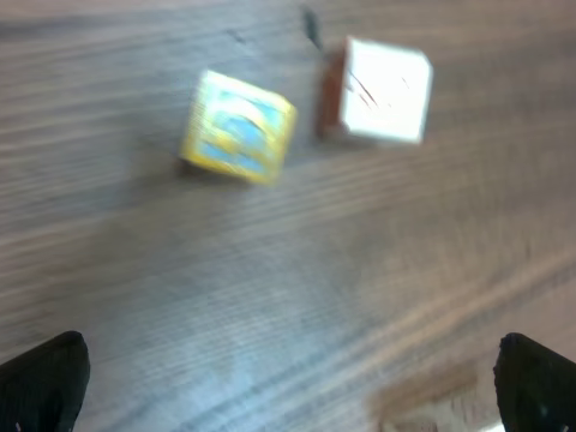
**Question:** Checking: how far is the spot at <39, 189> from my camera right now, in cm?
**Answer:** 14.3 cm from the camera.

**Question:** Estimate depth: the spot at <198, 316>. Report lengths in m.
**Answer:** Depth: 0.165 m.

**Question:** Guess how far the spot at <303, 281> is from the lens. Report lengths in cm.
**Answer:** Roughly 17.4 cm from the viewpoint.

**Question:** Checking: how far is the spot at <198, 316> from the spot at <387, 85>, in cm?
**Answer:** I'd say 11.8 cm.

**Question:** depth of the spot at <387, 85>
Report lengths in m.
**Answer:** That's 0.137 m.

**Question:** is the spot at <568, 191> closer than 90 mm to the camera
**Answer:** No.

